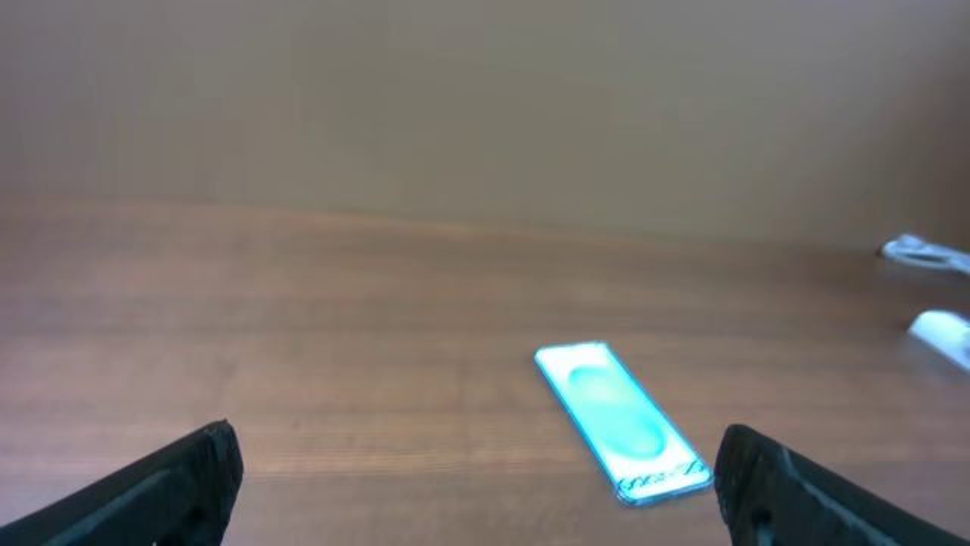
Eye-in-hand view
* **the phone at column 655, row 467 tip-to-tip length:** 145 mm
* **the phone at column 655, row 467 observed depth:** 318 mm
